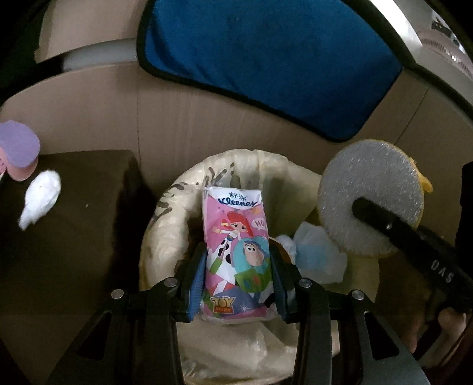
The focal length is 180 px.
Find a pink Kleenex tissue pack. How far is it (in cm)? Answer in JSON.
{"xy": [236, 245], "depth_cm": 10.6}
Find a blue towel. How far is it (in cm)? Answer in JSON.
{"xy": [260, 59], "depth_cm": 15.5}
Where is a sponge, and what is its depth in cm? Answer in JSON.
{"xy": [369, 195], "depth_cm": 12.0}
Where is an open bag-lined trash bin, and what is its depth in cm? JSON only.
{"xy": [165, 204], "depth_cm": 13.6}
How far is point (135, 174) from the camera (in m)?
0.215
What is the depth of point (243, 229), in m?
0.116
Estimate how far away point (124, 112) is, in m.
0.168
